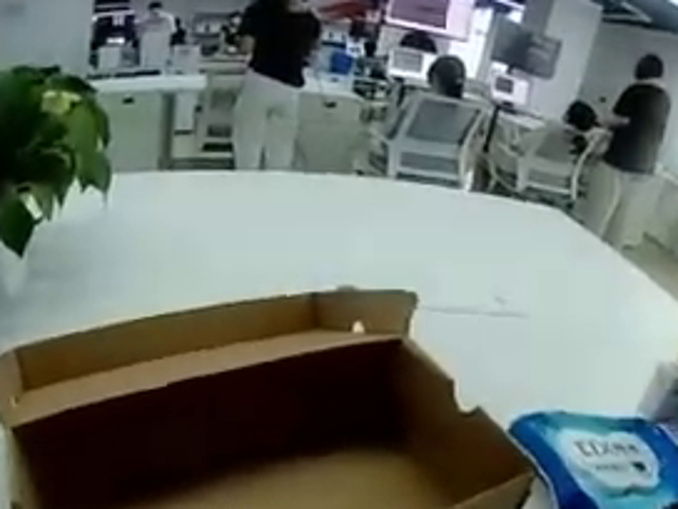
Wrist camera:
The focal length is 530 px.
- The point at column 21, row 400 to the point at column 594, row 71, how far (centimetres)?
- approximately 629.5 cm
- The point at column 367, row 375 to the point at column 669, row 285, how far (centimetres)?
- approximately 362.0 cm
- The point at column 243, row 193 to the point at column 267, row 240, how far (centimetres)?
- approximately 24.1 cm
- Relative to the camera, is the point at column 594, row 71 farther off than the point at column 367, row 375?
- yep
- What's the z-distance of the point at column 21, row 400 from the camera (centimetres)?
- approximately 33.5 cm
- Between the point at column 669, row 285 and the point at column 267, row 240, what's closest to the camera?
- the point at column 267, row 240
